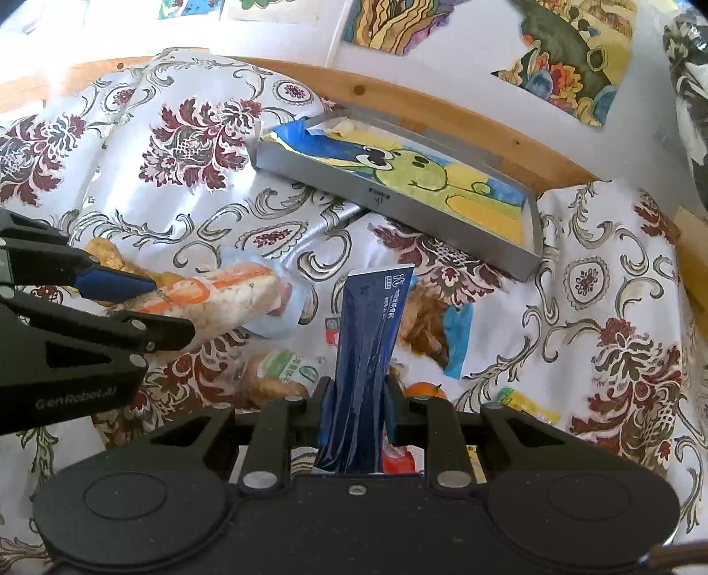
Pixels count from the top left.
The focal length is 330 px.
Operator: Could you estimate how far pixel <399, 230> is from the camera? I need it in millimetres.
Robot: 350mm
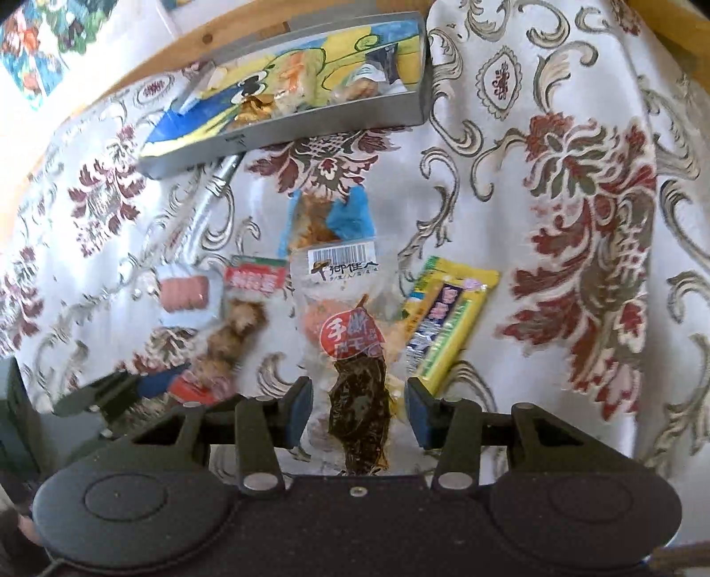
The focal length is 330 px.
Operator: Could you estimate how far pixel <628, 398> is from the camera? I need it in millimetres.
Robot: 100mm
